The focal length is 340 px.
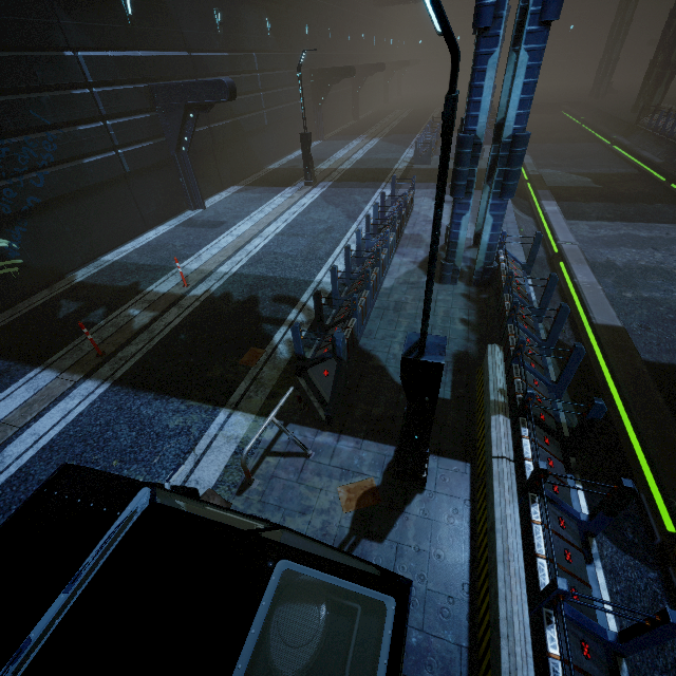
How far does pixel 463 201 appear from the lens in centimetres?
808

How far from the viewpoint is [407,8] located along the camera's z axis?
58625 mm

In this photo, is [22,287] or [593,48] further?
[593,48]

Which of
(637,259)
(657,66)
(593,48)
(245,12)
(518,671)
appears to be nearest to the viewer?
(518,671)

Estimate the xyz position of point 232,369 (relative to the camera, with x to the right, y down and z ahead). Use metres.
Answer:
(-2.31, 0.69, 7.44)

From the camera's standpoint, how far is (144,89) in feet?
43.7

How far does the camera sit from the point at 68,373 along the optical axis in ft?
25.1

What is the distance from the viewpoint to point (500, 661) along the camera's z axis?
3.05 meters

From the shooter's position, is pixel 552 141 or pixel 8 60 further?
pixel 552 141

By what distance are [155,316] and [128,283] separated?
106 inches

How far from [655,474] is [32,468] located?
10400 millimetres

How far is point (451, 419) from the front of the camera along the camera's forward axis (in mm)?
6027

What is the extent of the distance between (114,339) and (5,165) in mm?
6287

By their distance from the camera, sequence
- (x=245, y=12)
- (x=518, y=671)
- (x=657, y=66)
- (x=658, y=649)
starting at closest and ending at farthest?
(x=518, y=671), (x=658, y=649), (x=245, y=12), (x=657, y=66)

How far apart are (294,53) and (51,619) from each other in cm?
3121

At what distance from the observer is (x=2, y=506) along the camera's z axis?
209 inches

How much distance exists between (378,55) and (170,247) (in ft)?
159

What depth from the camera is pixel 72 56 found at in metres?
10.8

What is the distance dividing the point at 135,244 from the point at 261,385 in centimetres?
1035

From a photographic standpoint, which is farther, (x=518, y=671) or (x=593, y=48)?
(x=593, y=48)

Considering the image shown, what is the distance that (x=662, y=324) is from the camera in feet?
30.5

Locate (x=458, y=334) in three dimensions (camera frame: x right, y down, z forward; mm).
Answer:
(2811, -86, 7855)

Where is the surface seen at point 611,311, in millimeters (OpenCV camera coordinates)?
(7062, -697, 8742)
